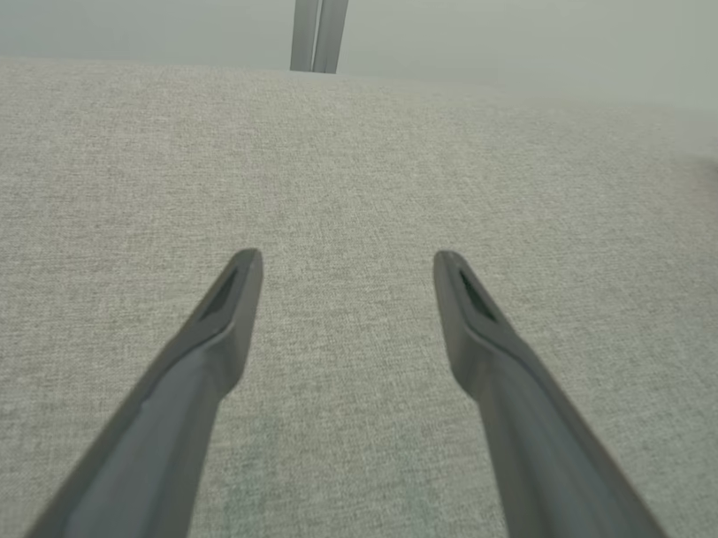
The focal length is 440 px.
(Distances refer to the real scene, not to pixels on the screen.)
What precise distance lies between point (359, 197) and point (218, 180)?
0.244ft

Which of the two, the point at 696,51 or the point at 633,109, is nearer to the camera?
the point at 633,109

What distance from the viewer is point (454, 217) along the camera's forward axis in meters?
0.234

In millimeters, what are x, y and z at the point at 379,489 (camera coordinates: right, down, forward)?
(6, 69, 140)

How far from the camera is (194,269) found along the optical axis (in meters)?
0.177

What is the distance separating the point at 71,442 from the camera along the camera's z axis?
12.8 cm

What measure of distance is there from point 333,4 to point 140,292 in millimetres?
575

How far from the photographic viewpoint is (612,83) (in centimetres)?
80.3

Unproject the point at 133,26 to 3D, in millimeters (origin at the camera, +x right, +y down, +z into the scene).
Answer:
(-303, -328, 537)

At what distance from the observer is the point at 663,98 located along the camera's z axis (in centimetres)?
86.0

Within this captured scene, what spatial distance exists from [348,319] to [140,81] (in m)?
0.242

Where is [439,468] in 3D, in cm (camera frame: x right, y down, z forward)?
(2.7, 6.6, 14.8)

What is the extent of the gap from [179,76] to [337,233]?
0.205 metres

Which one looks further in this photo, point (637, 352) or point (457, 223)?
point (457, 223)

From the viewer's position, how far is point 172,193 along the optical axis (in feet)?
0.674

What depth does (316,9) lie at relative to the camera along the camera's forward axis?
1.914ft

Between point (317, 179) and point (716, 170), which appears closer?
point (317, 179)

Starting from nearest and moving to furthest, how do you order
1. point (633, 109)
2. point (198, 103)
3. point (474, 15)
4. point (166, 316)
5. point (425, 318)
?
1. point (166, 316)
2. point (425, 318)
3. point (198, 103)
4. point (633, 109)
5. point (474, 15)

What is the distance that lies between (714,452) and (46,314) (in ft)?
0.859

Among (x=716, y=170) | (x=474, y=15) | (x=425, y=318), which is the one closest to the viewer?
(x=425, y=318)

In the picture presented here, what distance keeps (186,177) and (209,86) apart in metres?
0.123

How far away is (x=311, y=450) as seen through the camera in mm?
142

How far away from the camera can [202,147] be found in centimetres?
23.6
